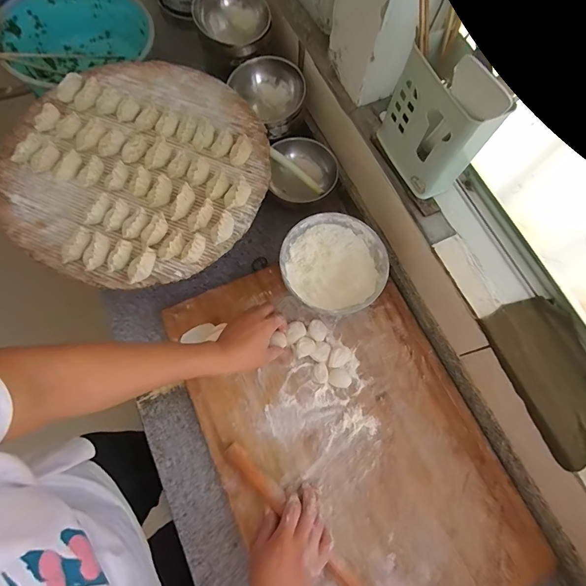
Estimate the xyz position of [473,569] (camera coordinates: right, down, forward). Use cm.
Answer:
(25.3, 38.8, 52.1)

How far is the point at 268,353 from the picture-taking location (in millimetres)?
555

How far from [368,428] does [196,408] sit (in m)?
0.27

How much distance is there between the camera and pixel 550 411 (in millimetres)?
484

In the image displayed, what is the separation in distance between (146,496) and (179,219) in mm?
515

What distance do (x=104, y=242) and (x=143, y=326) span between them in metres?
0.17

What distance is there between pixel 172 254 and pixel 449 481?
0.53 meters

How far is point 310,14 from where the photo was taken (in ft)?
2.14

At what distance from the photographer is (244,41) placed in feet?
2.29

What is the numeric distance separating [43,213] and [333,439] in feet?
1.83

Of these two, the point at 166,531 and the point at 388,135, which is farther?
the point at 166,531

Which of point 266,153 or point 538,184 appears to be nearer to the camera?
point 538,184

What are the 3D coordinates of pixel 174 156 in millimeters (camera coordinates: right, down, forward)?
(-191, -219, 595)

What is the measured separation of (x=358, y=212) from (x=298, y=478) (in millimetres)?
461

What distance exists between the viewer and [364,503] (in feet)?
1.79

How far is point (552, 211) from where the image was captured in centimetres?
51.5

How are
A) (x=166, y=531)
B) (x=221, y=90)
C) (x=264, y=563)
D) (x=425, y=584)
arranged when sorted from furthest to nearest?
1. (x=166, y=531)
2. (x=221, y=90)
3. (x=425, y=584)
4. (x=264, y=563)

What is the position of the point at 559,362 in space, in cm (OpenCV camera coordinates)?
(36.1, 9.5, 50.4)

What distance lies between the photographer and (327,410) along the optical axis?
58.2 cm

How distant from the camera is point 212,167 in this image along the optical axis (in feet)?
1.91

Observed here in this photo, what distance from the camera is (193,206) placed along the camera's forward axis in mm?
580

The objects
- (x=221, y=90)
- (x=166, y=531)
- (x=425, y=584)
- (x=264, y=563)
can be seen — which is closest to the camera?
(x=264, y=563)
